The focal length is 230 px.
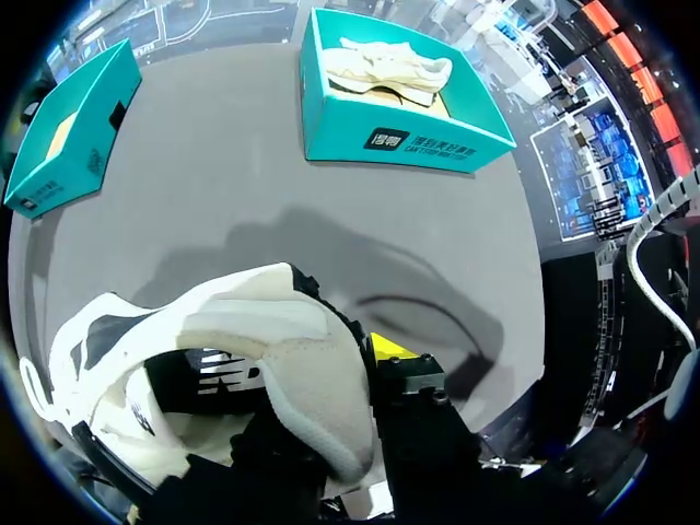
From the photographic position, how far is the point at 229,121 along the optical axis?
0.31 metres

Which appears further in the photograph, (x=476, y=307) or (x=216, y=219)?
(x=476, y=307)

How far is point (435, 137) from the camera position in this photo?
0.31m

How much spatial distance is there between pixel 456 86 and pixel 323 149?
0.40 metres

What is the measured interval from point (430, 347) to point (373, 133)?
348mm

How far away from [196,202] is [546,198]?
326.1cm

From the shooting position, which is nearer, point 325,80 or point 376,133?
point 325,80

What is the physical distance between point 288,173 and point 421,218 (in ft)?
0.77

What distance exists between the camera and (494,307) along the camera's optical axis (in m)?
0.43

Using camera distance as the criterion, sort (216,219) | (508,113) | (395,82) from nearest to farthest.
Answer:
1. (216,219)
2. (395,82)
3. (508,113)

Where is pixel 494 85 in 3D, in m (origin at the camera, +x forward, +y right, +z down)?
(2.211, 1.990, -2.361)

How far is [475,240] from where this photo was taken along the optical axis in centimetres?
43.3

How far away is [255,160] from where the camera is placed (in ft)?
1.03

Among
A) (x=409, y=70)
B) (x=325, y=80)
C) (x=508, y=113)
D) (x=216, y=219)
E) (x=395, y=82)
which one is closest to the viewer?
(x=325, y=80)

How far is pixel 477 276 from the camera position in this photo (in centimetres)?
41.9

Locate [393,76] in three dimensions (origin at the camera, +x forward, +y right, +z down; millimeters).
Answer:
(353, 74, -342)

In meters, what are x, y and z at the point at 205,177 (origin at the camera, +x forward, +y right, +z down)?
(0.285, -0.226, -0.112)

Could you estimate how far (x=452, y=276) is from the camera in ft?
1.30

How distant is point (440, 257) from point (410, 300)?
9.7cm

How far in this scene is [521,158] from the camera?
201.9 cm

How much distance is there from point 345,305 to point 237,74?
19.28 inches

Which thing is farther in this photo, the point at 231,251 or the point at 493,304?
the point at 493,304

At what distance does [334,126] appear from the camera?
0.26m
